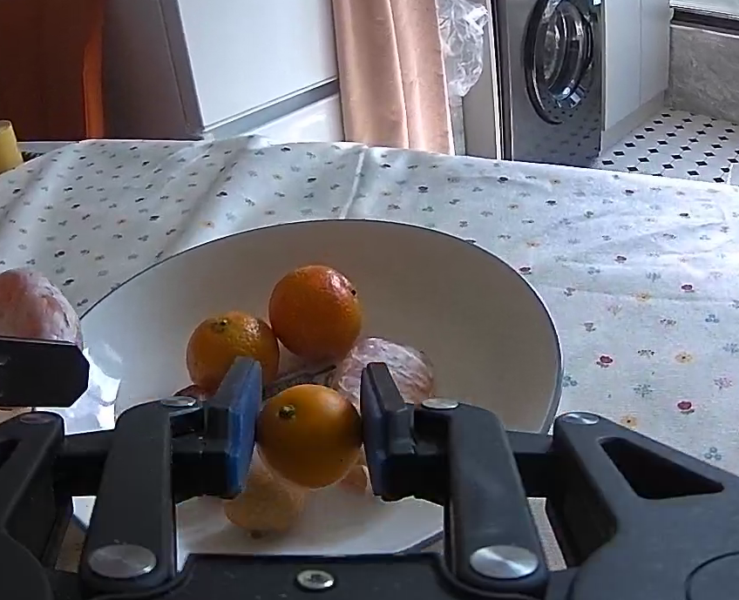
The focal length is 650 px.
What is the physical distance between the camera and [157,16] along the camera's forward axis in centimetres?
98.1

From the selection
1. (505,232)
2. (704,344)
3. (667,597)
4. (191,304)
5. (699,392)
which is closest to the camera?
(667,597)

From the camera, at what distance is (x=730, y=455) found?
22.2cm

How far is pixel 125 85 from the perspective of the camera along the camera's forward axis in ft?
3.714

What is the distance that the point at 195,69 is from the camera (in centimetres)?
101.0

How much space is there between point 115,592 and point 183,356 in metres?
0.251

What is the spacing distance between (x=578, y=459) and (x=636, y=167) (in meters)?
2.228

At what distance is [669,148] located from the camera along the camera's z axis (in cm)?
216.3

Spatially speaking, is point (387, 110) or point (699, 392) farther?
point (387, 110)

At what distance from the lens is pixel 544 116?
1786 mm

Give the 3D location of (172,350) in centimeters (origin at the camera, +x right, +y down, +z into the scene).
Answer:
(-9.2, 2.5, 29.6)

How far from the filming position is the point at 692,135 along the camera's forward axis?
224.4 centimetres

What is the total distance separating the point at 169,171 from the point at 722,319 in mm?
430

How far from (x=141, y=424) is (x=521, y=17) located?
67.71 inches

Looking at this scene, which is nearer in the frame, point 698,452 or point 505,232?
point 698,452

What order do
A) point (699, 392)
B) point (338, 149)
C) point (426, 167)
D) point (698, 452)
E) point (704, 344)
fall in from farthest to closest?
point (338, 149)
point (426, 167)
point (704, 344)
point (699, 392)
point (698, 452)

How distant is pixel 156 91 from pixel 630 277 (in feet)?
3.218

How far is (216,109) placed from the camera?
106.7 centimetres

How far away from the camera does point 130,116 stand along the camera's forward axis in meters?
1.164

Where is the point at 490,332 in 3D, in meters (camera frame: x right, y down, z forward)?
(0.050, 0.014, 0.269)

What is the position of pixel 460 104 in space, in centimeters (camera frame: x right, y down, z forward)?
(23.3, -48.5, 156.6)

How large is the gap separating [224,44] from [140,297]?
33.84 inches

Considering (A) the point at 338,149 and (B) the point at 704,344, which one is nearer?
(B) the point at 704,344
